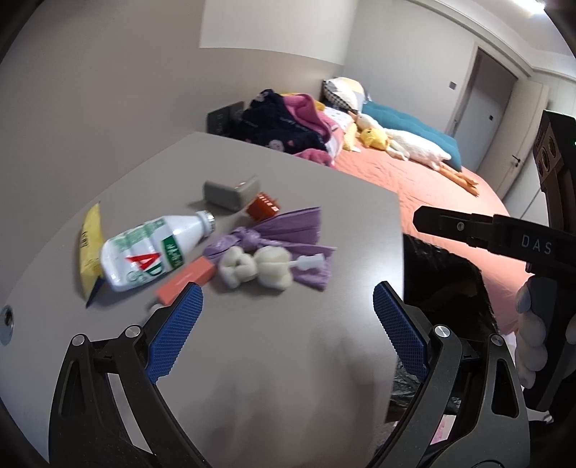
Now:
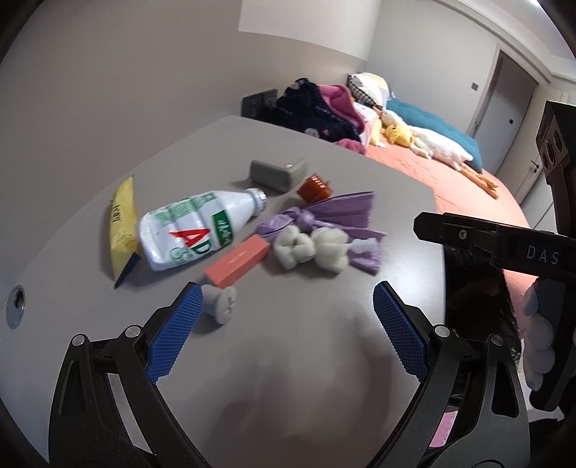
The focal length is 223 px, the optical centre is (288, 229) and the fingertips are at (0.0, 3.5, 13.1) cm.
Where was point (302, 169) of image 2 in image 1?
[253, 186]
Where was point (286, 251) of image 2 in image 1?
[229, 272]
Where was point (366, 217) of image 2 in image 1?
[315, 233]
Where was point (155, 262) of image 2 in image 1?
[115, 285]
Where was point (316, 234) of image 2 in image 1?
[258, 254]
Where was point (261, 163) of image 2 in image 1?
[213, 184]
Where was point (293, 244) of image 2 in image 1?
[236, 265]
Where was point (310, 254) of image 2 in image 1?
[252, 274]
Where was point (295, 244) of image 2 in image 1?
[238, 264]
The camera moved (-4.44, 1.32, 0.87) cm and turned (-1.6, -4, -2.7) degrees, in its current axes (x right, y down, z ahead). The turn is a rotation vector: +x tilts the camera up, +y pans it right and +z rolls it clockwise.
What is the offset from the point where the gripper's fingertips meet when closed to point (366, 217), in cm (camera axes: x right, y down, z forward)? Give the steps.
In image 1: (315, 233)
Lens distortion: too large to triangulate
Estimated depth ≈ 26.4 cm
Right of the camera ≈ 9.7 cm
Down from the camera ≈ -1.4 cm
Offset = (right, down, depth) - fingertips = (9.7, -1.4, 26.4) - (0.0, 3.5, 13.1) = (9.7, -4.9, 13.3) cm
Between the fingers? no
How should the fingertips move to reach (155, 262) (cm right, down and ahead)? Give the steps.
In image 1: (115, 285)
Lens distortion: too large to triangulate
Estimated depth ≈ 16.7 cm
Right of the camera ≈ -11.6 cm
Down from the camera ≈ 2.9 cm
Offset = (right, down, depth) - fingertips = (-11.6, 2.9, 16.7) - (0.0, 3.5, 13.1) = (-11.6, -0.6, 3.6) cm
Between the fingers? no
